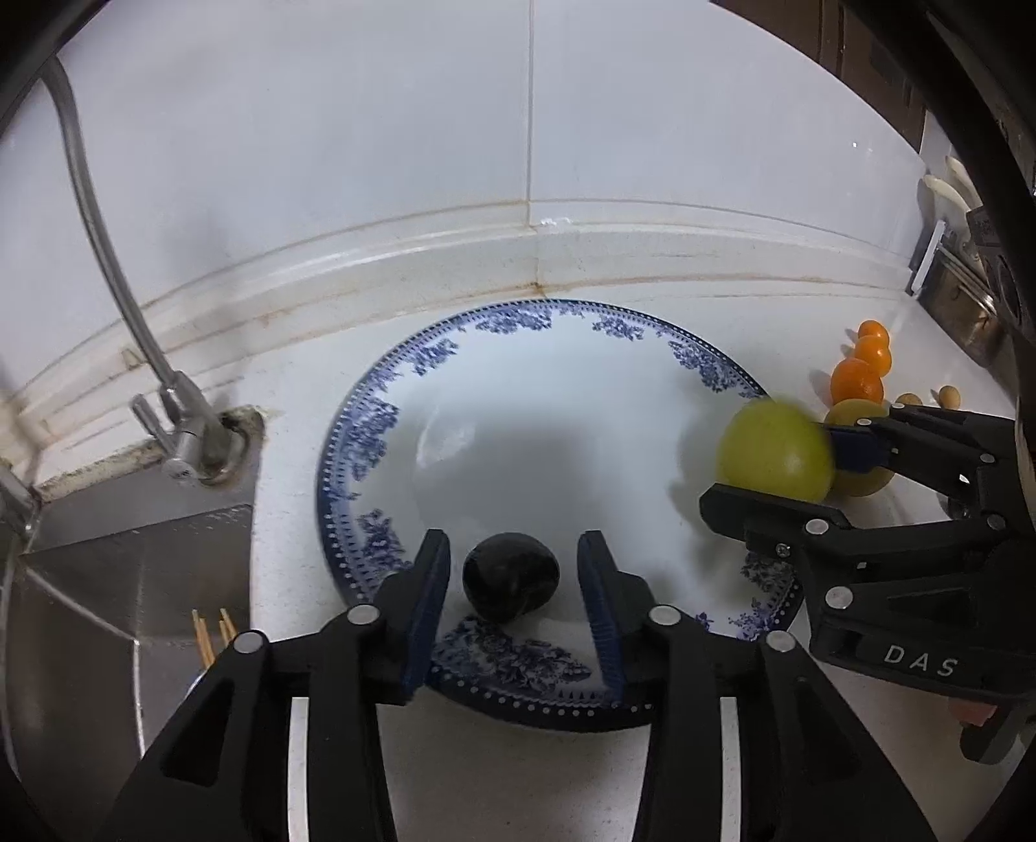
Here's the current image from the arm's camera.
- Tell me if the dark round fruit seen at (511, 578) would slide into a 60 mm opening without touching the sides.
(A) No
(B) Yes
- (B) Yes
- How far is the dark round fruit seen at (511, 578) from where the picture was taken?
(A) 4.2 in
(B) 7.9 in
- (A) 4.2 in
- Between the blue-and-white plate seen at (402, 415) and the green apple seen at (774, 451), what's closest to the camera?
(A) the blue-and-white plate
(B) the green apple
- (B) the green apple
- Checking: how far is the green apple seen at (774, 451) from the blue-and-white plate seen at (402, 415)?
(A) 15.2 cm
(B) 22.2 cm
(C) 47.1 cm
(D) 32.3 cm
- (A) 15.2 cm
